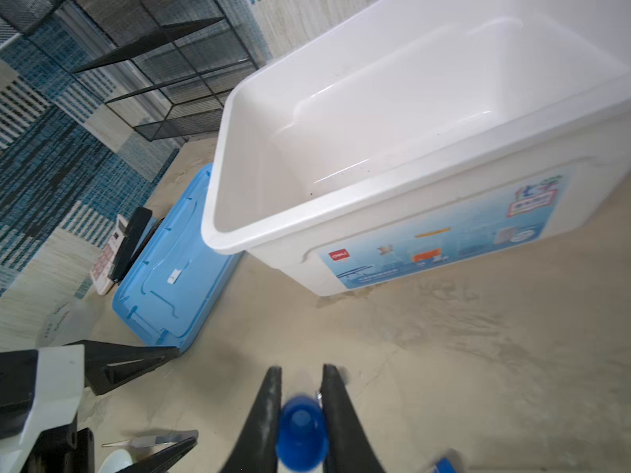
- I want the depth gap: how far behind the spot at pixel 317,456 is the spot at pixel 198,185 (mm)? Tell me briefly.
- Around 504 mm deeper.
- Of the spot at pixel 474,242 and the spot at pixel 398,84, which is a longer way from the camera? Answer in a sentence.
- It would be the spot at pixel 398,84.
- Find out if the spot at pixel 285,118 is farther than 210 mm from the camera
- yes
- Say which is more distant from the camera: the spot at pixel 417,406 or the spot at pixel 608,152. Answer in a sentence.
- The spot at pixel 417,406 is farther.
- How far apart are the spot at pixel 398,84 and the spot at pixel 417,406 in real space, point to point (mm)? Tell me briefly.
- Around 323 mm, point to point.
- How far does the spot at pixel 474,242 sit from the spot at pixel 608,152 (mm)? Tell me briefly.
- Roughly 98 mm in a straight line.
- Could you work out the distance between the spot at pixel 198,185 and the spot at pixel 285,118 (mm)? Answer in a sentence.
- It's about 322 mm.
